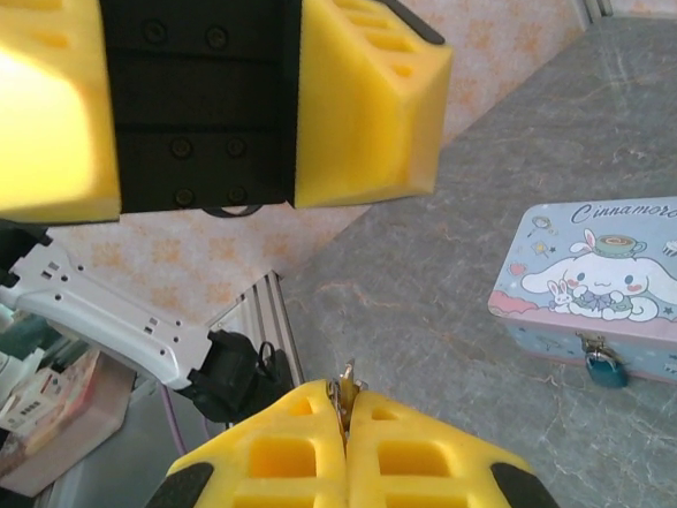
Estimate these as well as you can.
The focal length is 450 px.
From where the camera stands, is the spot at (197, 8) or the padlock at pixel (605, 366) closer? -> spot at (197, 8)
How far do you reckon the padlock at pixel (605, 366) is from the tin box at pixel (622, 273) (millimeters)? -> 75
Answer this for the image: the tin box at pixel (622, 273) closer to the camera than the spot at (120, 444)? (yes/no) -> Yes.
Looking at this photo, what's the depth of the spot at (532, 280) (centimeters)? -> 38.3
